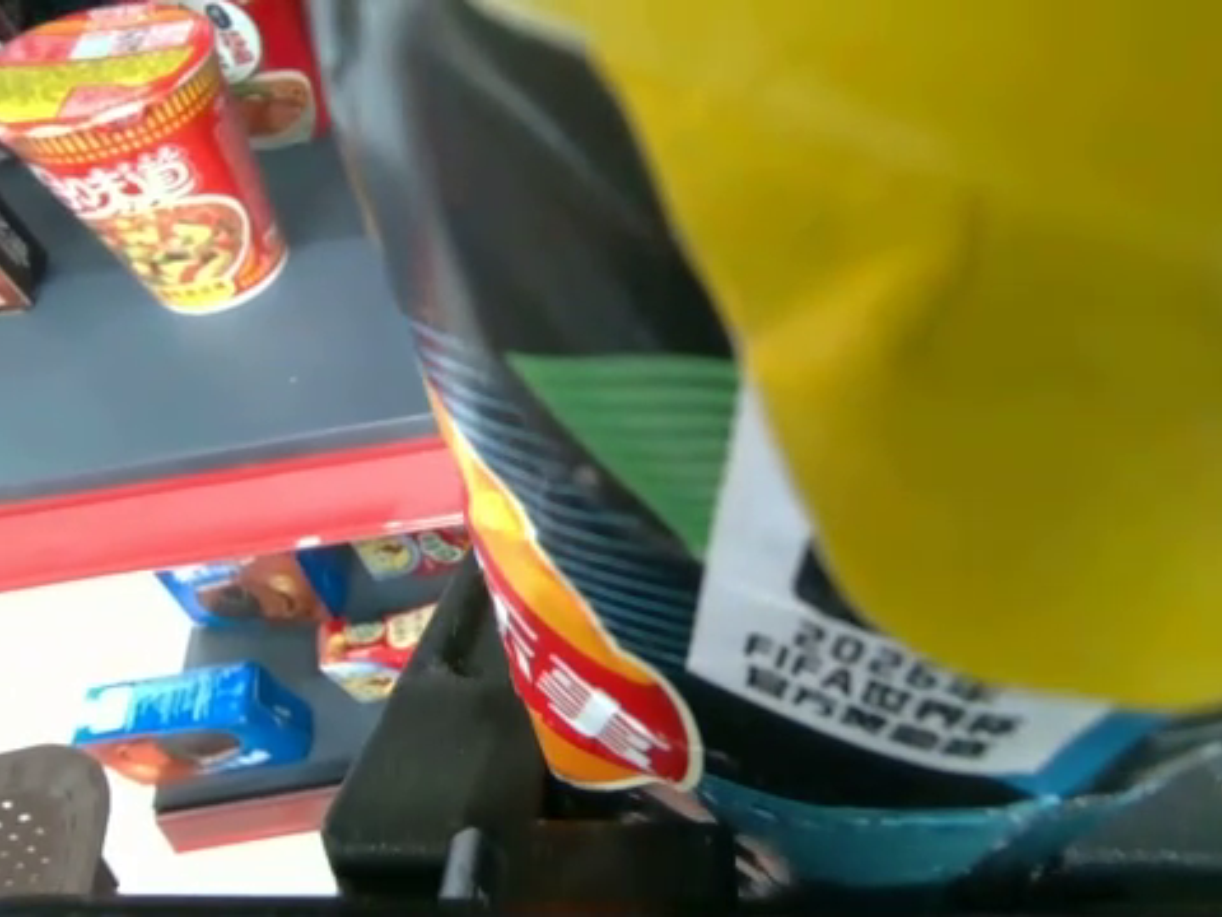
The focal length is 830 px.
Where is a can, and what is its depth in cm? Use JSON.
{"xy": [98, 92], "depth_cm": 28.9}
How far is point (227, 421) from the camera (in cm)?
32.6
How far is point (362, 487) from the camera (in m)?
0.320
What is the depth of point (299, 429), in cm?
32.2
